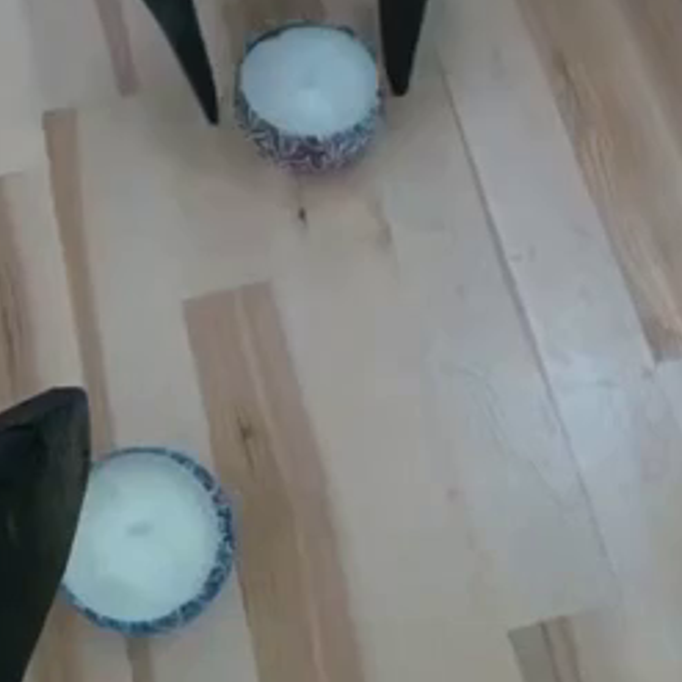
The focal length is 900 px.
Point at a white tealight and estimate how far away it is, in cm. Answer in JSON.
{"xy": [150, 523], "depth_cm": 30.2}
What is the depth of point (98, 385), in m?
0.35
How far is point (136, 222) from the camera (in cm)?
37.4
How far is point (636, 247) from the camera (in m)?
0.37
